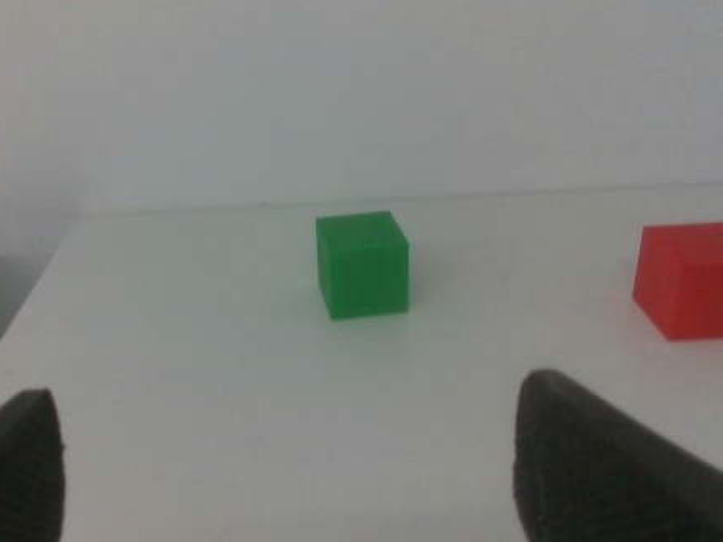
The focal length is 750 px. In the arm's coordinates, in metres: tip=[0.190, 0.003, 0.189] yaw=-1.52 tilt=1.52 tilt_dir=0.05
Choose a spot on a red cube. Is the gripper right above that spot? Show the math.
Red cube: at (705, 270)
Spot straight below the gripper: below the picture
Offset right in the picture: about 0.225 m
Offset up in the picture: about 0.267 m
Picture right, in the arm's axes = (cos(yaw), sin(yaw)) = (cos(-1.52), sin(-1.52)) = (0.051, -0.999)
Picture up, in the arm's axes = (-sin(yaw), cos(yaw)) = (0.999, 0.051)
Move = offset right * picture right + offset up * picture up = 0.225 * (0.051, -0.999) + 0.267 * (0.999, 0.051) = (0.278, -0.211) m
Target = tip + move = (0.190, 0.003) + (0.278, -0.211) = (0.468, -0.208) m
Length of the move = sqrt(0.278^2 + (-0.211)^2) = 0.349 m
Lined up (within 0.02 m)? 0.349 >= 0.02, so no
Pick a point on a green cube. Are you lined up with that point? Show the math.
Green cube: at (361, 240)
Spot straight below the gripper: below the picture
Offset right in the picture: about 0.046 m
Offset up in the picture: about 0.330 m
Picture right, in the arm's axes = (cos(yaw), sin(yaw)) = (cos(-1.52), sin(-1.52)) = (0.051, -0.999)
Picture up, in the arm's axes = (-sin(yaw), cos(yaw)) = (0.999, 0.051)
Move = offset right * picture right + offset up * picture up = 0.046 * (0.051, -0.999) + 0.330 * (0.999, 0.051) = (0.332, -0.029) m
Target = tip + move = (0.190, 0.003) + (0.332, -0.029) = (0.522, -0.026) m
Length of the move = sqrt(0.332^2 + (-0.029)^2) = 0.333 m
Lined up (within 0.02 m)? 0.333 >= 0.02, so no
